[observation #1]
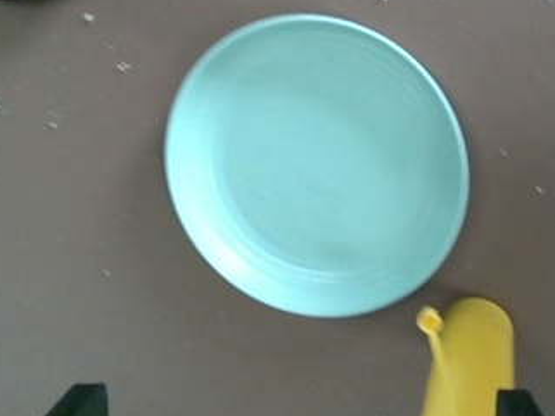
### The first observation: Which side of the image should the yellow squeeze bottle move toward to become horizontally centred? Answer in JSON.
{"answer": "left"}

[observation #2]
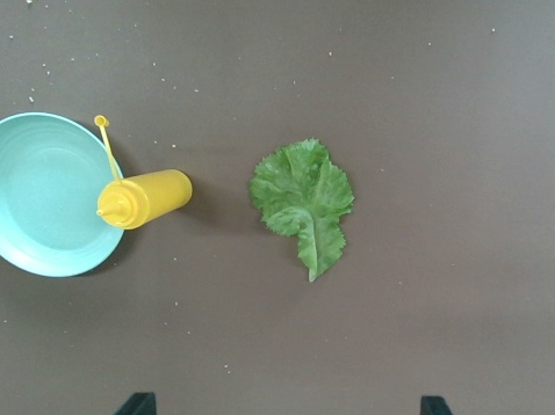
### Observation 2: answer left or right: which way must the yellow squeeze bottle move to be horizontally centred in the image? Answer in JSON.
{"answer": "right"}

